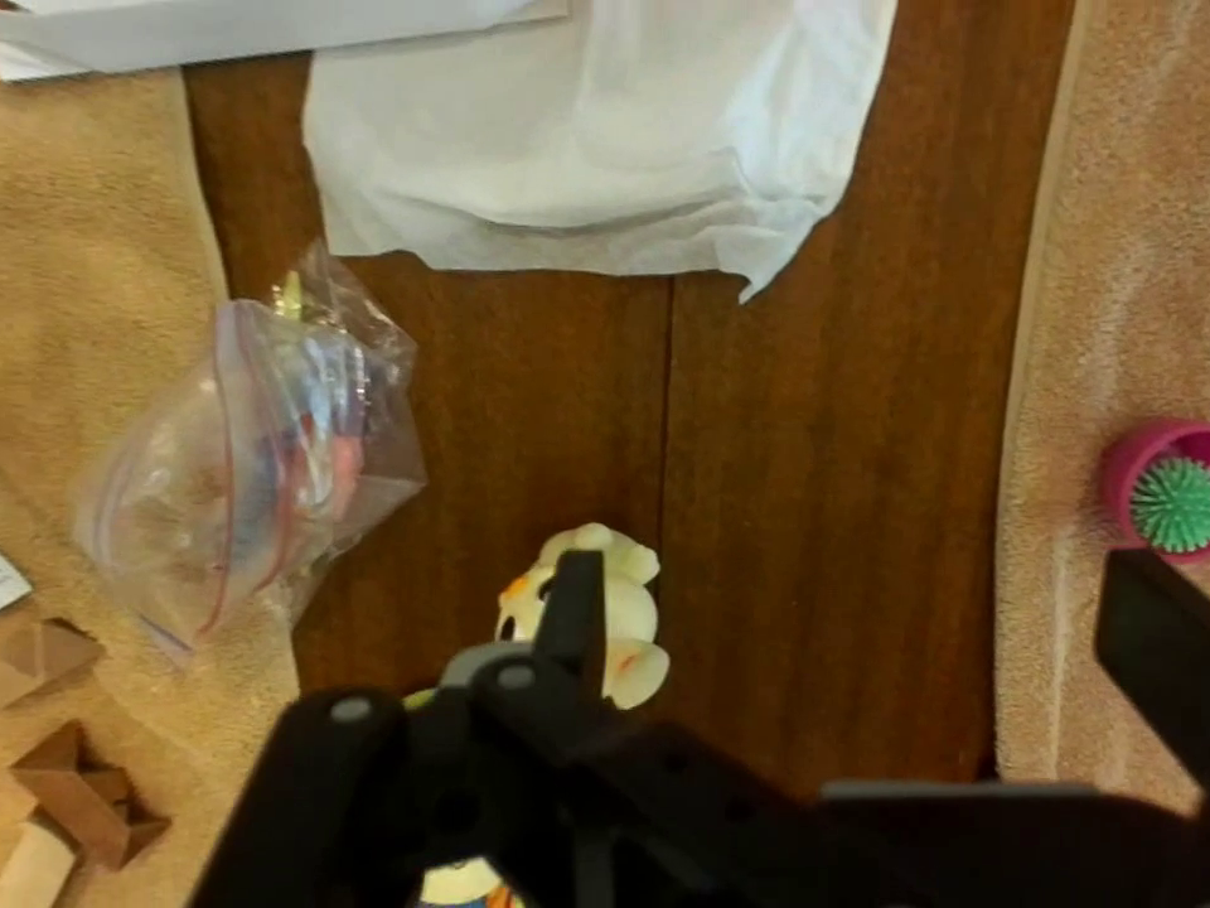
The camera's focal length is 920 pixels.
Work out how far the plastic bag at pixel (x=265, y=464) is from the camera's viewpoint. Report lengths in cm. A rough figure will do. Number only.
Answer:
32
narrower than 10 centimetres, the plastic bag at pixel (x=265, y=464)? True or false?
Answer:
True
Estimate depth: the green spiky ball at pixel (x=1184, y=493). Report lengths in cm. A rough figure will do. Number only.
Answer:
36
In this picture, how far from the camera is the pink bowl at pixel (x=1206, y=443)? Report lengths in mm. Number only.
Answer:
363
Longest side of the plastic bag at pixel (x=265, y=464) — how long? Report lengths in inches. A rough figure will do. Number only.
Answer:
5
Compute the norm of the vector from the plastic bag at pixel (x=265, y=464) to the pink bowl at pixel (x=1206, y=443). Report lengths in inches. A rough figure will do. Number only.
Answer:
14
